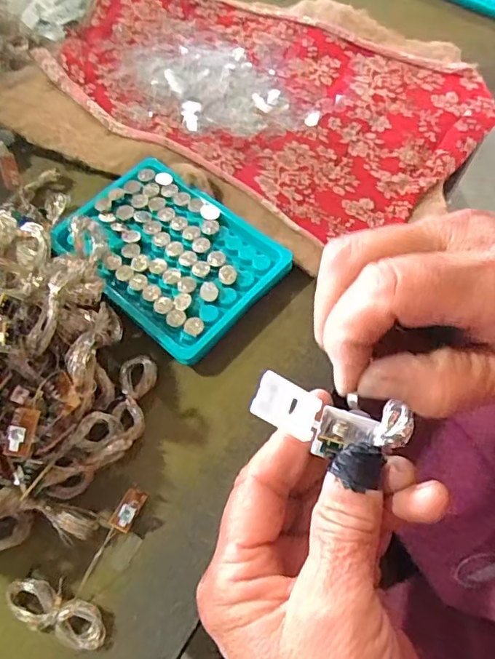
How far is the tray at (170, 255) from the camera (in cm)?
33.1
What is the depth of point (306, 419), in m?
0.210
